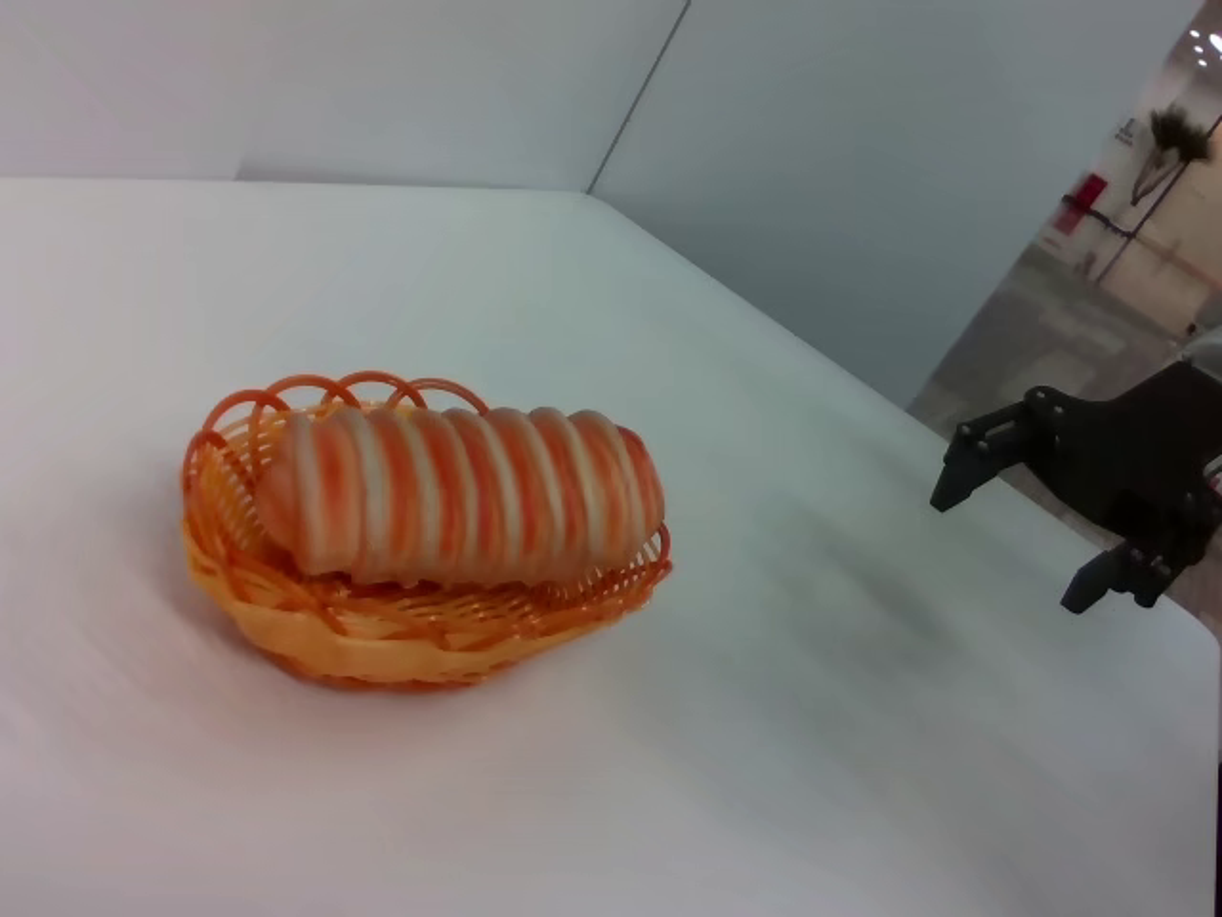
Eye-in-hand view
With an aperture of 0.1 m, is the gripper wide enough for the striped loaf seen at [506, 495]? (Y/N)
Y.
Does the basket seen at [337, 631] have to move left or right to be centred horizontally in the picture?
Right.
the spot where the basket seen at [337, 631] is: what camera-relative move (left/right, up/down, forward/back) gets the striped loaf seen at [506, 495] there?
Left 0.042 m, down 0.035 m, back 0.050 m.
